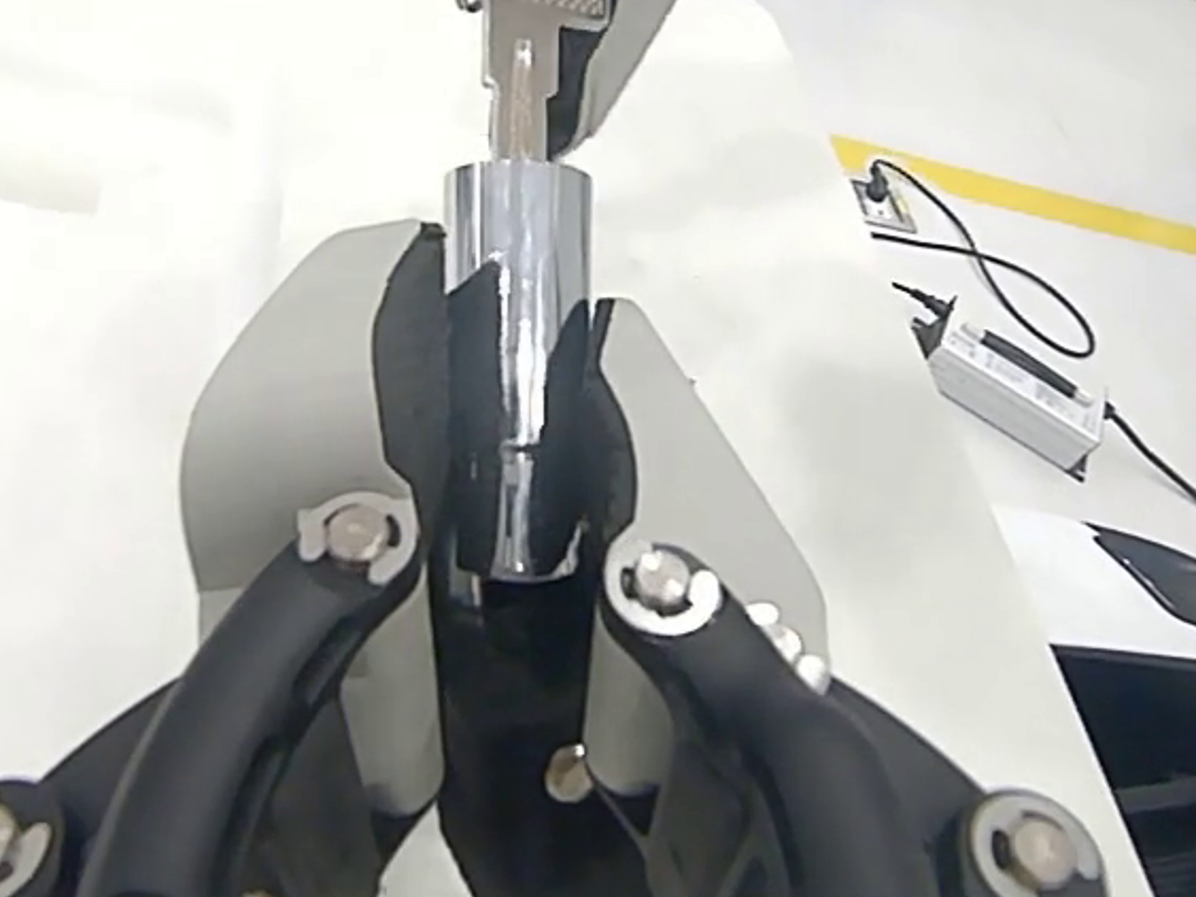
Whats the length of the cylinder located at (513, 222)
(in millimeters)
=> 50 mm, roughly.
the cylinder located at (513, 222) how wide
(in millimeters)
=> Around 16 mm, I'd say.
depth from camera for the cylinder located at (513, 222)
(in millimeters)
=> It's roughly 123 mm from the lens.
